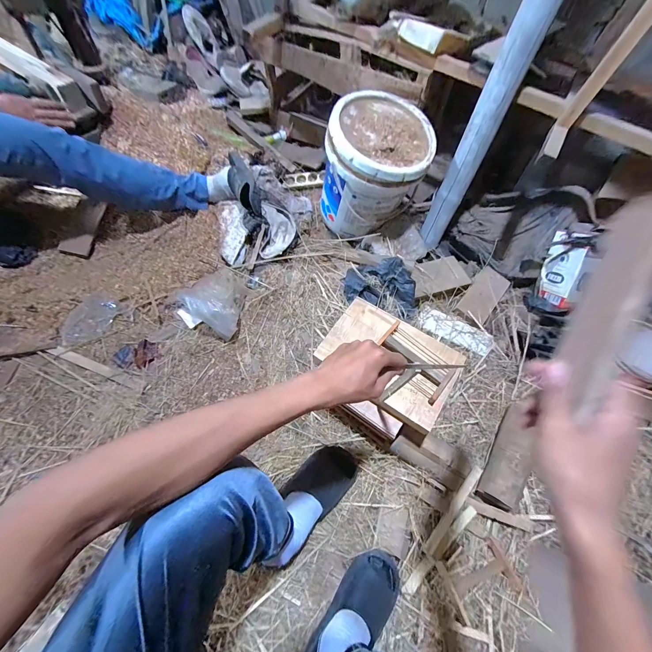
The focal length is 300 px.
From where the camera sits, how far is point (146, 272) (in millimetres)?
883

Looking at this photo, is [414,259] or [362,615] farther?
[414,259]

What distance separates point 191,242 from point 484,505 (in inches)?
42.60

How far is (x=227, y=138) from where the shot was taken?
115.3cm

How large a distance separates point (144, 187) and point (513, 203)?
1.170 meters

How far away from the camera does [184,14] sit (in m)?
1.325

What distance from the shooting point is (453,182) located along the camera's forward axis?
87.8 cm

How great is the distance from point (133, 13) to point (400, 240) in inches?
64.51

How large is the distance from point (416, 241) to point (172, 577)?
100.8 centimetres

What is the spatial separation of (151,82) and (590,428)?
5.893 ft

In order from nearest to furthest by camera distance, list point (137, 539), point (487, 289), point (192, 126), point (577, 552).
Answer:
point (577, 552), point (137, 539), point (487, 289), point (192, 126)

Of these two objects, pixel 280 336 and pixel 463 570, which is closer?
pixel 463 570

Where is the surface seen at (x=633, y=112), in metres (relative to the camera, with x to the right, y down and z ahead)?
(1.029, -0.713, 1.004)

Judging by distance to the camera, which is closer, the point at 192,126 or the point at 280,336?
the point at 280,336

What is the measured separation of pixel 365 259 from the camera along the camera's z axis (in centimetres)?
98.4

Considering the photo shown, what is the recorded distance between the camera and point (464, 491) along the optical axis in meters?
0.689

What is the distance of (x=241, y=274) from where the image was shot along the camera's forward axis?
3.002ft

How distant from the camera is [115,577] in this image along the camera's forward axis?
0.262 m

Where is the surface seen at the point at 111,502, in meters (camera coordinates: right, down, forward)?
(-0.159, 0.131, 0.222)

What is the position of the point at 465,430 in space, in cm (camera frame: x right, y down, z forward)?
(36.3, 27.0, 77.9)

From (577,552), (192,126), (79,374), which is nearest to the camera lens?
(577,552)

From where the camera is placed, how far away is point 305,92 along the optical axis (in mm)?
1245

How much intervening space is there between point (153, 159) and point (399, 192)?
819 millimetres
